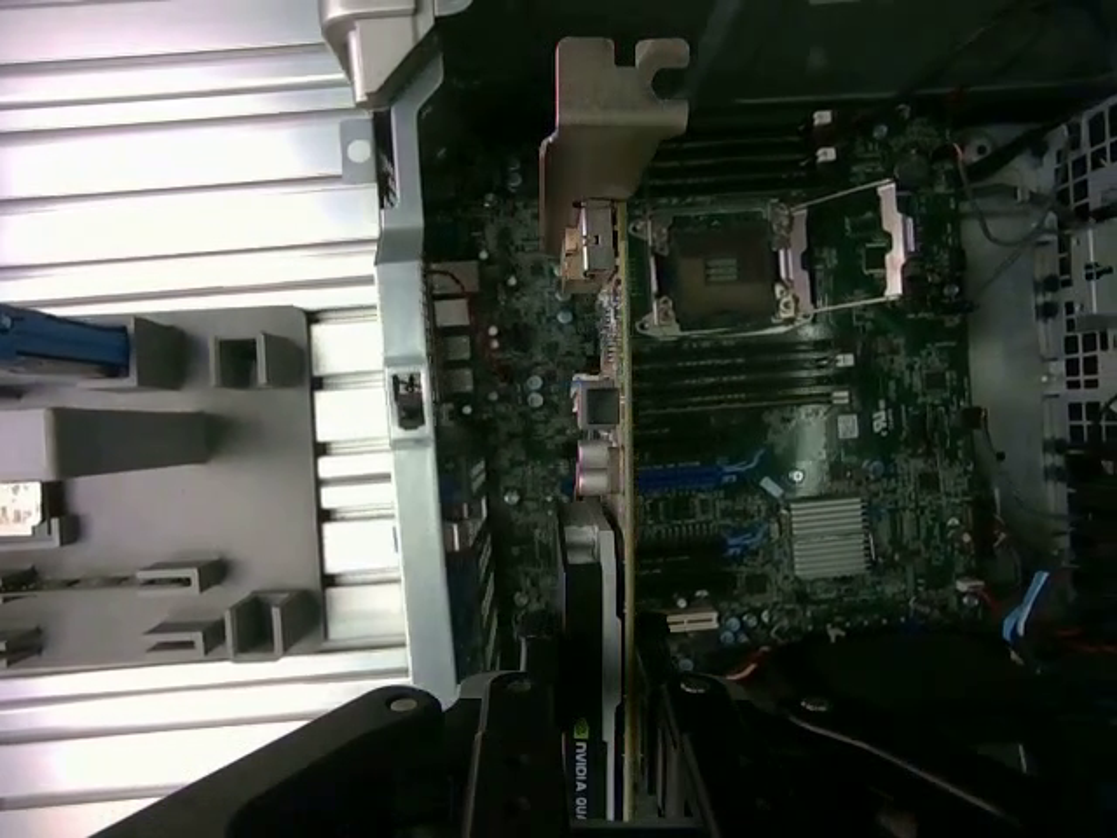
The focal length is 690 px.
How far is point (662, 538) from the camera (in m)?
0.397
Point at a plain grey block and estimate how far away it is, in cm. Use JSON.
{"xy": [53, 444], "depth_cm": 26.7}
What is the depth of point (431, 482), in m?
0.245
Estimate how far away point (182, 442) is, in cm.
37.8
